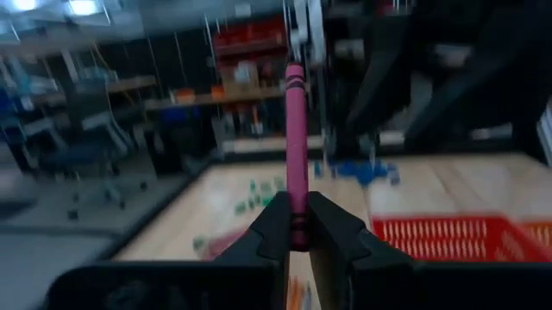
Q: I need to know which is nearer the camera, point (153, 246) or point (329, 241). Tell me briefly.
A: For point (153, 246) versus point (329, 241), closer to the camera is point (329, 241).
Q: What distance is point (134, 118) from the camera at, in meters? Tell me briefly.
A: Seen from the camera, point (134, 118) lies at a depth of 3.76 metres.
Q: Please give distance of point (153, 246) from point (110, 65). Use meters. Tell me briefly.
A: The distance of point (153, 246) from point (110, 65) is about 4.86 metres.
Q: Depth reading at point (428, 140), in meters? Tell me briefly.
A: The z-distance from the camera to point (428, 140) is 0.12 metres.
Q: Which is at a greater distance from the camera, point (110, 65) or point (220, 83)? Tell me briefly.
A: For point (110, 65) versus point (220, 83), the deeper object is point (110, 65).
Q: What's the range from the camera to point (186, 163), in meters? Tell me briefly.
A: Looking through the camera, point (186, 163) is about 3.05 metres away.
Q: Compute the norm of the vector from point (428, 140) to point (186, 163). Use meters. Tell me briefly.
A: The estimated distance from point (186, 163) to point (428, 140) is 3.12 metres.
